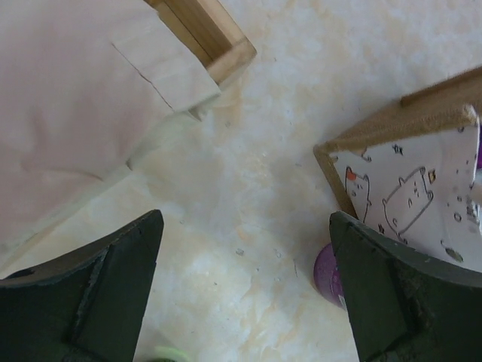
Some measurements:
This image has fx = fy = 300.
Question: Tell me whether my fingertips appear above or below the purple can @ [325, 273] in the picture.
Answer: In the picture, the fingertips are above the purple can @ [325, 273].

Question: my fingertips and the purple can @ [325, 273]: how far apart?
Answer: 165mm away.

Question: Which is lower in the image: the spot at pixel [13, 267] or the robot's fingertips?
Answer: In the image, the spot at pixel [13, 267] appears lower than the robot's fingertips.

